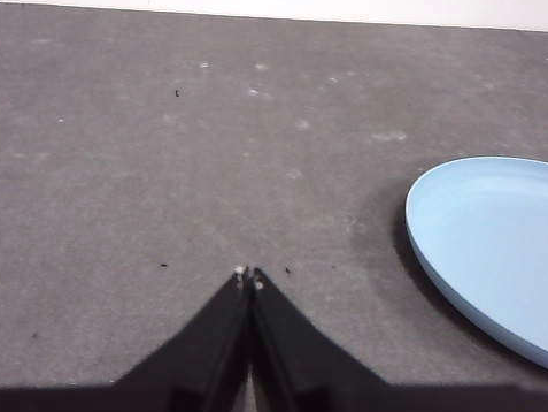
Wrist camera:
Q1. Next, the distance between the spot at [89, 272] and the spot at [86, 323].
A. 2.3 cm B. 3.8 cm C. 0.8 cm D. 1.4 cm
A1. B.

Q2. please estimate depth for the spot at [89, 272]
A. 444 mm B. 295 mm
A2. B.

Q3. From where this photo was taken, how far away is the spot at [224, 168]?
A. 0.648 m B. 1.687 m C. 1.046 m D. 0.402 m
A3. D.

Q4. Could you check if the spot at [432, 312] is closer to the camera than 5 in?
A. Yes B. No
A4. B.

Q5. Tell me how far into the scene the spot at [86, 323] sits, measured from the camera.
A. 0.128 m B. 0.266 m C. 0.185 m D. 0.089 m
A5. B.

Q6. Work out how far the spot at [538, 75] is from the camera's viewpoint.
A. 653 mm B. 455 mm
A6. A.

